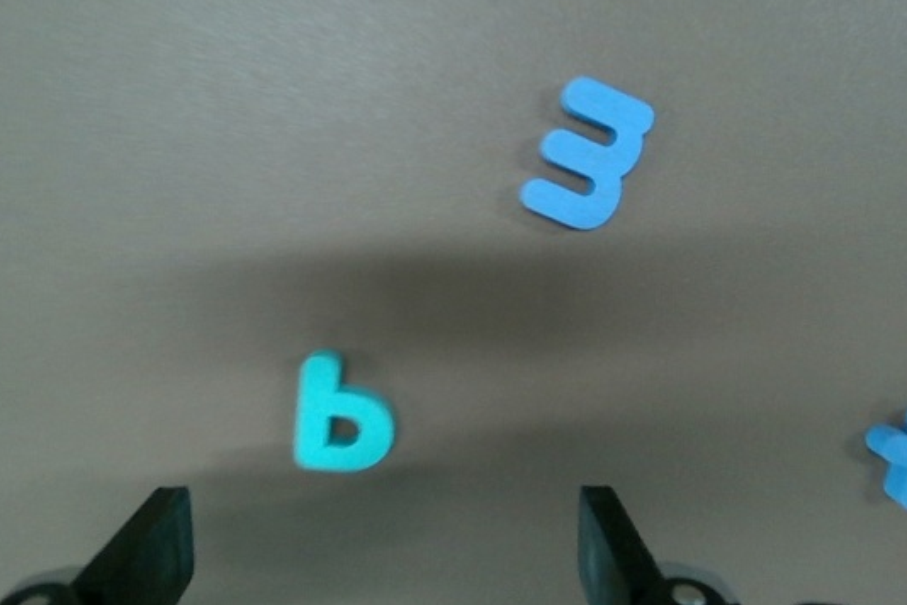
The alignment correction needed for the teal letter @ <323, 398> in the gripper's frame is 0.7 in left and 0.9 in up.
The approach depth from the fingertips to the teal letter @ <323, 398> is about 0.5 in.
